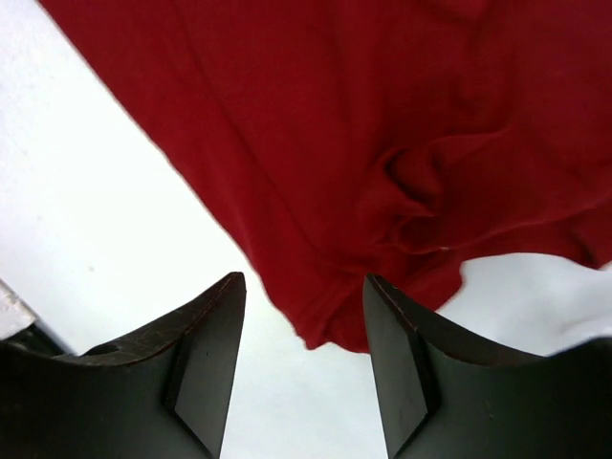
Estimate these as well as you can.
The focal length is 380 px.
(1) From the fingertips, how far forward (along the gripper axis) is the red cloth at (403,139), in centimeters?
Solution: 8.9
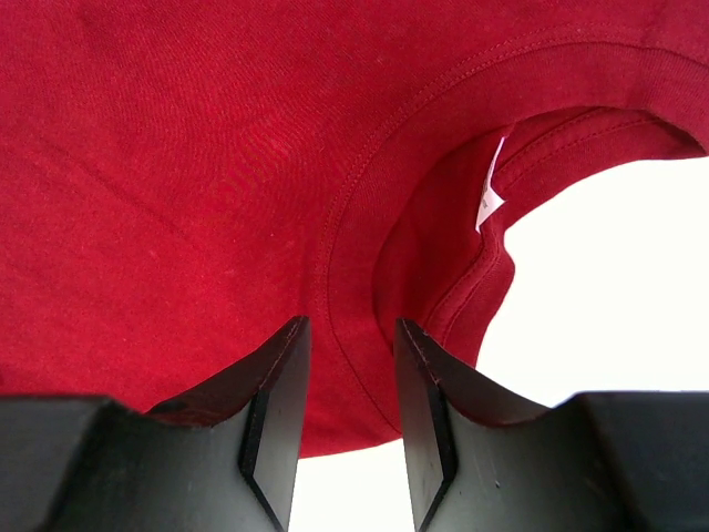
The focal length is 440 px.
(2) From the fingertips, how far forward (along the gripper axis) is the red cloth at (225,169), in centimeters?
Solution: 4.0
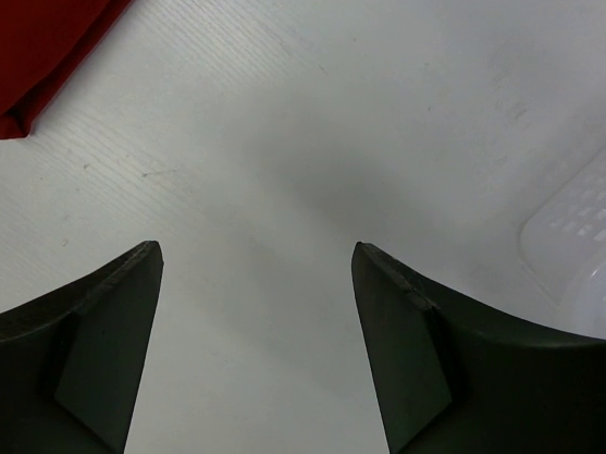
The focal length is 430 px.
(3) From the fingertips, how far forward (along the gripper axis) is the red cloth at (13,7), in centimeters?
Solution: 14.0
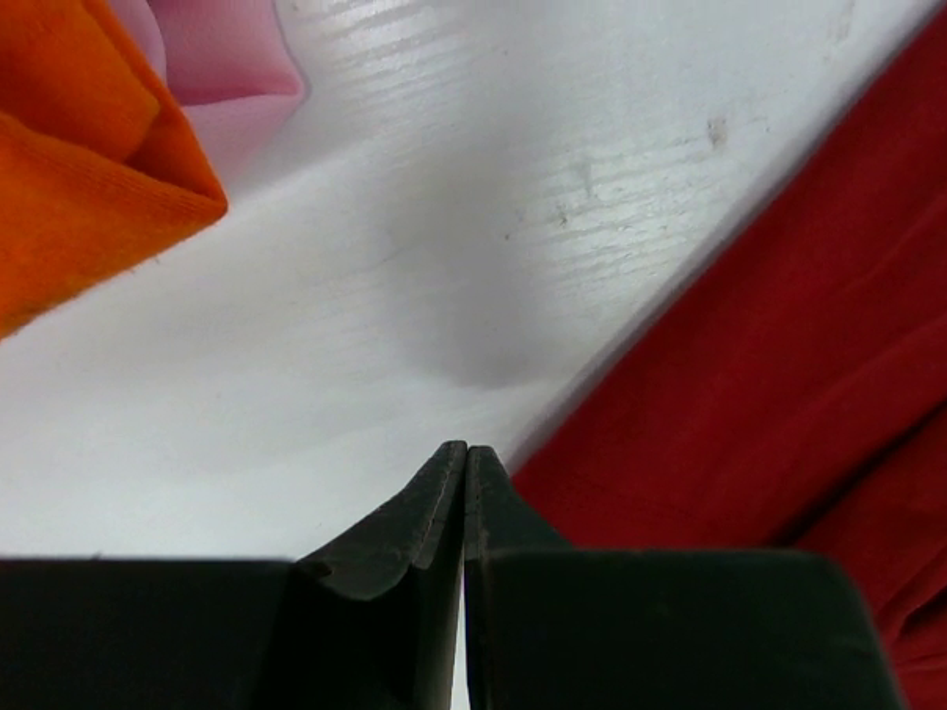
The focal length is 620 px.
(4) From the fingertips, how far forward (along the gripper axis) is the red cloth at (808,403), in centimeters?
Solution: 1.7
